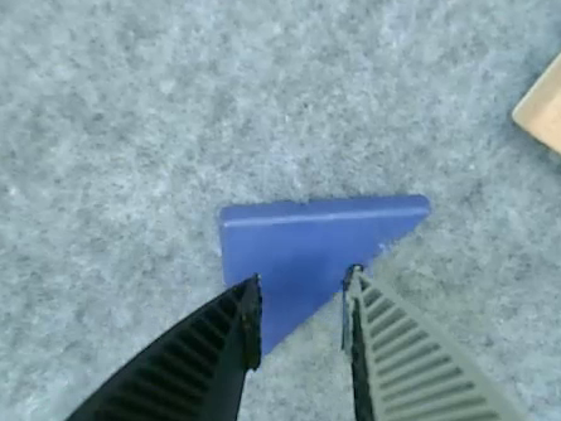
### Tell me which of the dark blue triangle at <300, 242> and the spot at pixel <161, 5> is more distant from the lens.
The dark blue triangle at <300, 242> is more distant.

### The spot at pixel <453, 119> is how far from the camera?
Its depth is about 12.4 cm.

### In terms of depth, which comes first from the camera: the spot at pixel <107, 420> or the spot at pixel <549, 411>?
Looks like the spot at pixel <107, 420>.

### What's the distance from my viewpoint to the spot at pixel <4, 272>?
About 13.2 cm.

### The spot at pixel <72, 164> is how far from the camera?
Its depth is about 12.0 cm.

